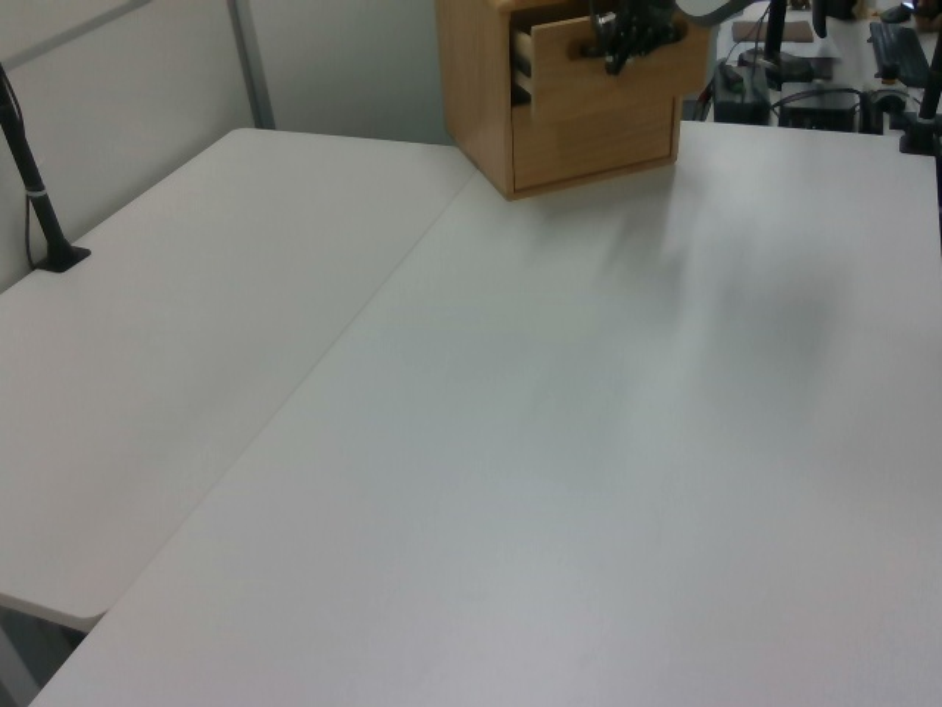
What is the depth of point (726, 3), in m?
1.054
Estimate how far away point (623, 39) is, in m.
1.305
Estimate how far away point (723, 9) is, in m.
1.062
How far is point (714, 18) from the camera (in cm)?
107.8
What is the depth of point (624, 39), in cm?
130.1
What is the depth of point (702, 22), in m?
1.103
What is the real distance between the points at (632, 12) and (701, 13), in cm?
19.5
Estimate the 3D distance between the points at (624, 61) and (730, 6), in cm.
30.9
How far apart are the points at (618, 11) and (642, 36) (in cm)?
5.3
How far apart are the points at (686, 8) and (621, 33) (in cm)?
22.3
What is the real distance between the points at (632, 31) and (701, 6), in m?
0.228
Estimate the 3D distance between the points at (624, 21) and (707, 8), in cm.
22.8
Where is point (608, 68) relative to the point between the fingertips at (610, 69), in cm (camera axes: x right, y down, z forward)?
-0.4, 0.2, -1.4
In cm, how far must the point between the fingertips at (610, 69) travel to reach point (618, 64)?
2.0
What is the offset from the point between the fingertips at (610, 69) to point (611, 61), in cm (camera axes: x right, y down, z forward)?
-0.2, -0.4, -2.8
